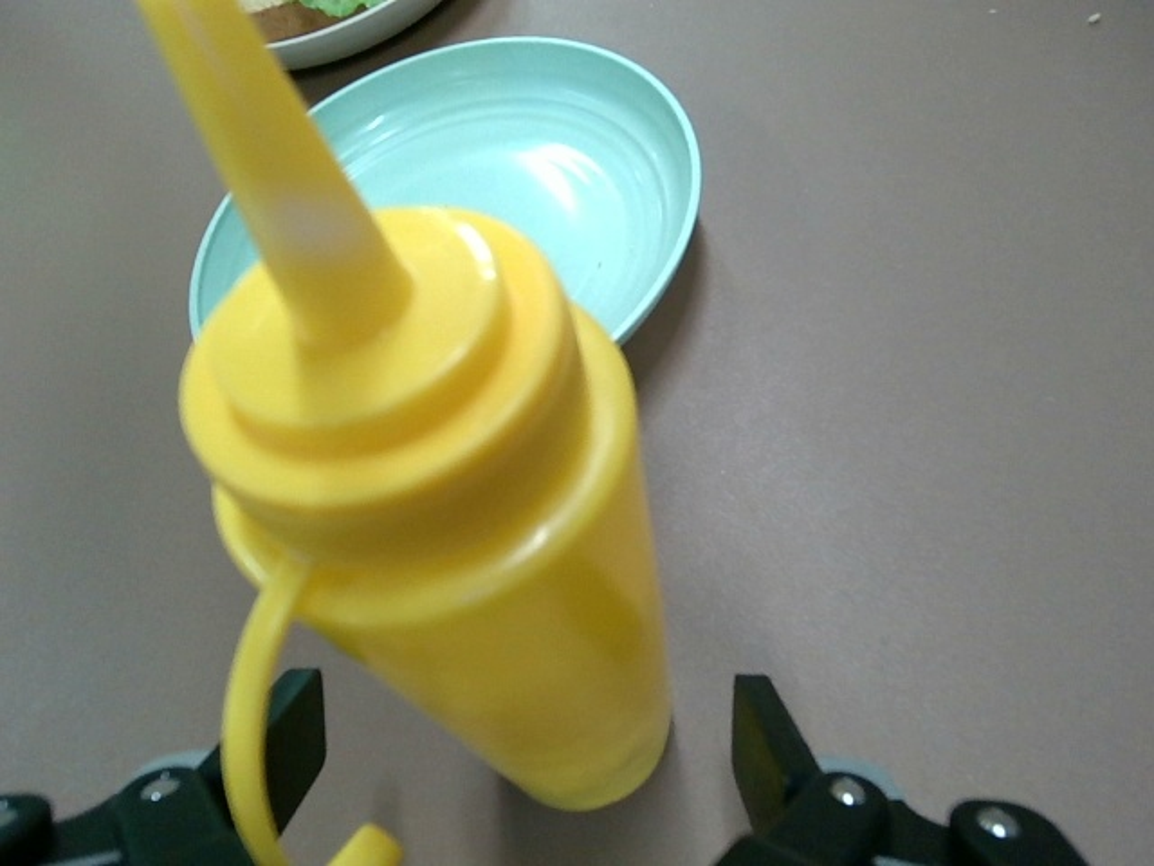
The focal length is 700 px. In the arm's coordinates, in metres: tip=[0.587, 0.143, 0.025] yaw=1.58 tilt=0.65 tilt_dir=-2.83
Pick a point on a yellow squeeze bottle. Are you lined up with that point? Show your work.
Yellow squeeze bottle: at (410, 423)
Where the gripper would land if lowered straight down: (535, 690)
Gap right in the picture ≈ 0.019 m, after correcting for the viewing angle (in raw pixels, the point is left of the landing spot)
Gap up in the picture ≈ 0.008 m
Picture right, in the arm's axes = (cos(yaw), sin(yaw)) = (cos(1.58), sin(1.58)) = (-0.009, 1.000)
Picture up, in the arm's axes = (-sin(yaw), cos(yaw)) = (-1.000, -0.009)
Move = gap right * picture right + gap up * picture up = 0.019 * (-0.009, 1.000) + 0.008 * (-1.000, -0.009) = (-0.008, 0.019) m
New position = tip + move = (0.587, 0.143) + (-0.008, 0.019) = (0.579, 0.162) m
Distance to move = sqrt((-0.008)^2 + 0.019^2) = 0.021 m
Lined up (within 0.02 m)? 0.021 >= 0.02, so no
